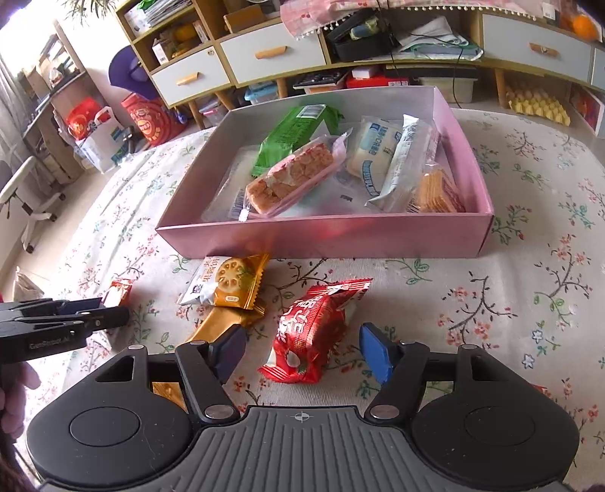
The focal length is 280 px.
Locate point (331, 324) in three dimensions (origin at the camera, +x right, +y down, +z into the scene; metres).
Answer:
(0.014, 0.030, 0.133)

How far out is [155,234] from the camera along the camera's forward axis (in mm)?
287

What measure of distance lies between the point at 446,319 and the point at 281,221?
12.3 cm

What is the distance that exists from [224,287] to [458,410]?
16.9 centimetres

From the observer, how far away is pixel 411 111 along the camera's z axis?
0.896 ft

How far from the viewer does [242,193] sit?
249 mm

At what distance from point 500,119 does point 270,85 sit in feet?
3.217

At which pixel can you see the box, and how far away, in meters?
(340, 237), 0.185 meters

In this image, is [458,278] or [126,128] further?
[126,128]

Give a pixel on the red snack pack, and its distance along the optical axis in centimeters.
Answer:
[312,332], 12.3 centimeters

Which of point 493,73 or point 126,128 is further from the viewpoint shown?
point 126,128

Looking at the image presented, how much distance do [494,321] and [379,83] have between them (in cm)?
96.3

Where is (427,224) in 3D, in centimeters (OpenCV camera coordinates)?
(7.5, -2.2, 15.9)

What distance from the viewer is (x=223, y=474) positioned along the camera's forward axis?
38 millimetres

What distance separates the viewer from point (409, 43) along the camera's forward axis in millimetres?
673

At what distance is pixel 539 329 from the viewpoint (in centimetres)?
13.2

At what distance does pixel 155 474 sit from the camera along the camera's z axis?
0.113ft

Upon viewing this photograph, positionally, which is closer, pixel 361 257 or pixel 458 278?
pixel 458 278

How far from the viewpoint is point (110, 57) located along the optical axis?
3.406ft
